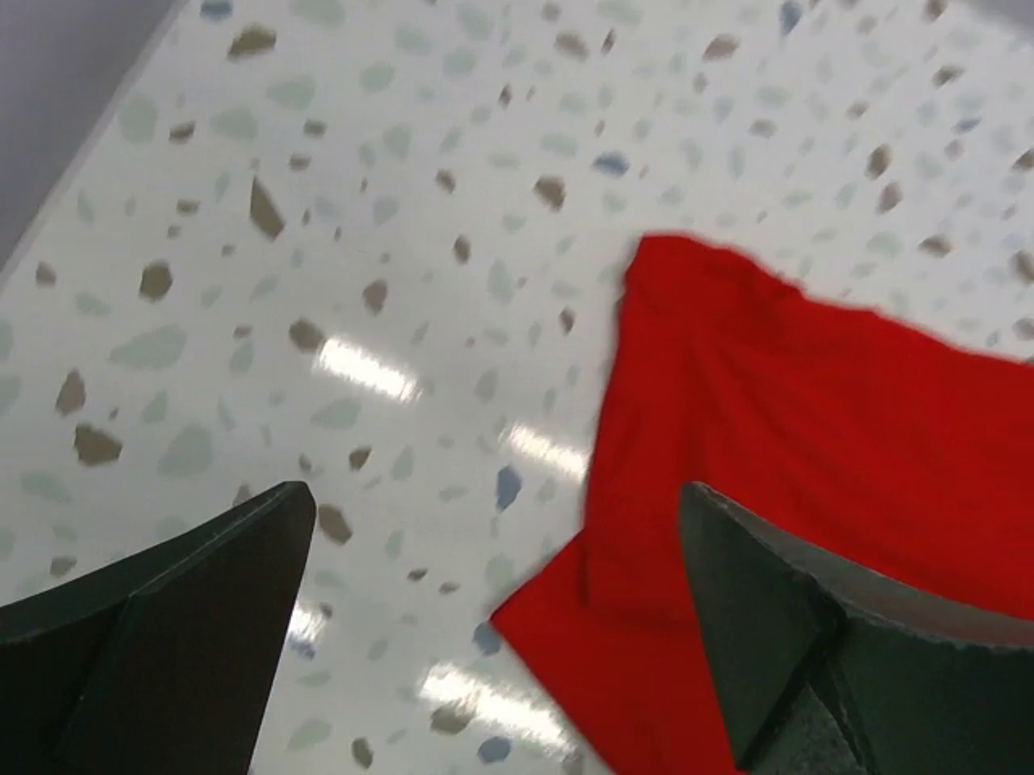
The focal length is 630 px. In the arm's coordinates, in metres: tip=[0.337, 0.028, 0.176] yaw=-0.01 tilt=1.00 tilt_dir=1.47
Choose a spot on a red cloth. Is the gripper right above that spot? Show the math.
Red cloth: pixel (870, 436)
Going straight down, the gripper lands at: (461, 492)
Error right in the picture: about 0.221 m
Error up in the picture: about 0.029 m
Picture right, in the arm's axes = (cos(yaw), sin(yaw)) = (cos(-0.01), sin(-0.01)) = (1.000, -0.010)
Picture up, in the arm's axes = (-sin(yaw), cos(yaw)) = (0.010, 1.000)
Move = error right * picture right + error up * picture up = 0.221 * (1.000, -0.010) + 0.029 * (0.010, 1.000) = (0.221, 0.027) m
Goal = tip + move = (0.337, 0.028) + (0.221, 0.027) = (0.558, 0.055) m
Length of the move = sqrt(0.221^2 + 0.027^2) = 0.223 m
Lined up (within 0.02 m)? 0.223 >= 0.02, so no
